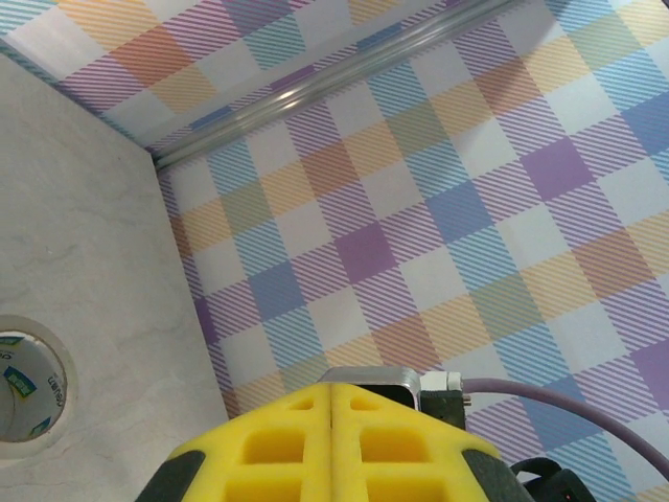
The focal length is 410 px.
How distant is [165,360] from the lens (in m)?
0.543

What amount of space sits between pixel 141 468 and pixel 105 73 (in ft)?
1.777

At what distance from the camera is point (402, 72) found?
78.4 cm

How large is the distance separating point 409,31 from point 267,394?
711mm

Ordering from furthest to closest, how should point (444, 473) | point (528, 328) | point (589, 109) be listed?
point (589, 109) → point (528, 328) → point (444, 473)

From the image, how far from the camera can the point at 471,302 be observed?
67.9 cm

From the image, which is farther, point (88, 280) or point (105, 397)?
point (88, 280)

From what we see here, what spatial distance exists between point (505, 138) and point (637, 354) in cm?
40.1

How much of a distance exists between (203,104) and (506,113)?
1.796ft

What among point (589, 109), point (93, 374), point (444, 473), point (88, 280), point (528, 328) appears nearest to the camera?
point (444, 473)

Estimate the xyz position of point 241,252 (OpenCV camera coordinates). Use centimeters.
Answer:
(-16.4, 0.0, 77.8)

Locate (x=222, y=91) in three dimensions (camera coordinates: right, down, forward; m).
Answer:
(-0.192, -0.290, 0.737)

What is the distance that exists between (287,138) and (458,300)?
1.447 feet

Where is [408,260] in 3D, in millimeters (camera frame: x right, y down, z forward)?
(138, 15, 714)

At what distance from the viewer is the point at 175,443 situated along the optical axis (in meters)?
0.492

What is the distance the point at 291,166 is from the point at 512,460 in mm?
623

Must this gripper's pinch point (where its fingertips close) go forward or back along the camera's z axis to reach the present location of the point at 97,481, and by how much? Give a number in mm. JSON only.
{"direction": "forward", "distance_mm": 275}

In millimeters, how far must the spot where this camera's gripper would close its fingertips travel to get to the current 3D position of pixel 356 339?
624

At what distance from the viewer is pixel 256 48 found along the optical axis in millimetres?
678

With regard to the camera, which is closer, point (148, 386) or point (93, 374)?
point (93, 374)

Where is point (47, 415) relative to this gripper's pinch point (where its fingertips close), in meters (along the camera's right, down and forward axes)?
(-0.213, 0.088, 0.214)

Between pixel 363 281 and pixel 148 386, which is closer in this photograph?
pixel 148 386

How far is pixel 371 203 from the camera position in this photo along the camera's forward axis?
74.7cm

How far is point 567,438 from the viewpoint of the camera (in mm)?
614

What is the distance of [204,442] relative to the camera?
0.214 ft

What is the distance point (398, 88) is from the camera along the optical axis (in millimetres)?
779

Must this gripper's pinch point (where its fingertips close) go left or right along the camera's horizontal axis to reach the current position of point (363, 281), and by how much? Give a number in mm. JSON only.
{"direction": "right", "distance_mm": 60}
